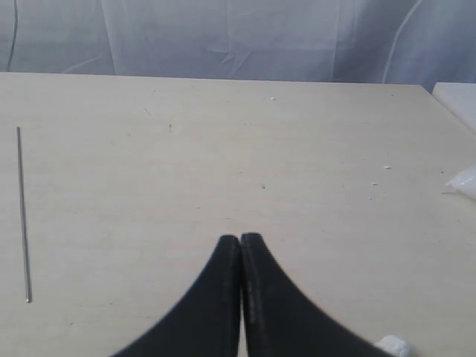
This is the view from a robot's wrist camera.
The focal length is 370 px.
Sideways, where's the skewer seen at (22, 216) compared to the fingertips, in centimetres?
Left 21.0cm

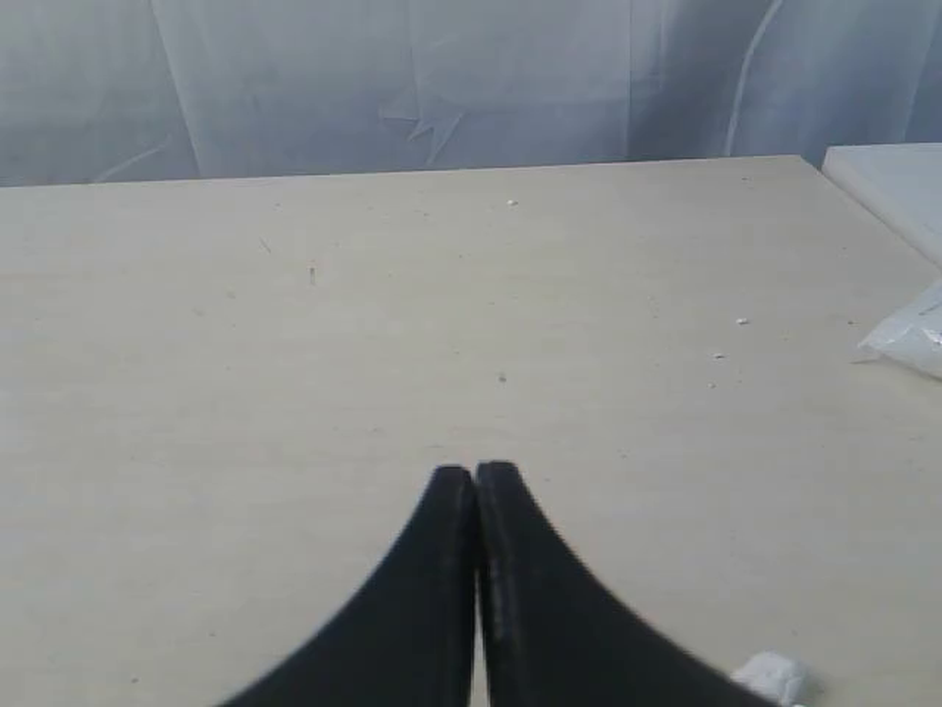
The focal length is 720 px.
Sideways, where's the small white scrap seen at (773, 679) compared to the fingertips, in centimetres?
Right 10.9cm

